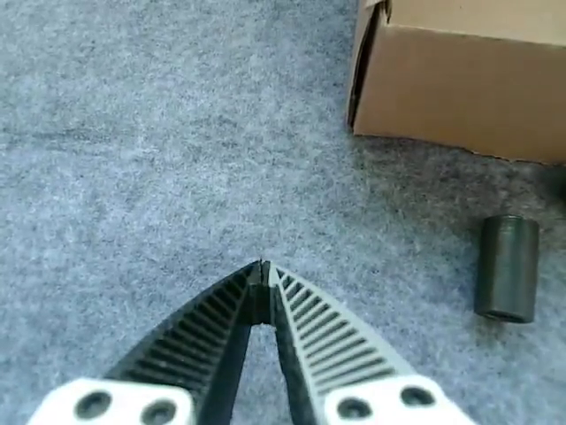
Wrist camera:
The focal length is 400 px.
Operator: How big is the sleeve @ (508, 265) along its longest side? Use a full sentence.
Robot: From one end to the other, the sleeve @ (508, 265) is roughly 3.5 centimetres.
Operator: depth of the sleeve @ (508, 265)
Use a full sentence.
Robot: From the viewpoint of this photo, the sleeve @ (508, 265) is 12.9 centimetres away.
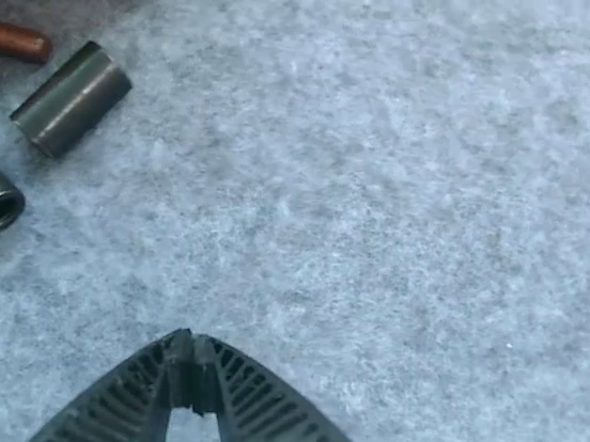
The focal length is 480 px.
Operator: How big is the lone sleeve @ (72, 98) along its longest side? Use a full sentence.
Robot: From one end to the other, the lone sleeve @ (72, 98) is roughly 3.4 centimetres.
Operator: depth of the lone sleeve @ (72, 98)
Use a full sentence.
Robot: From the viewpoint of this photo, the lone sleeve @ (72, 98) is 14.1 centimetres away.
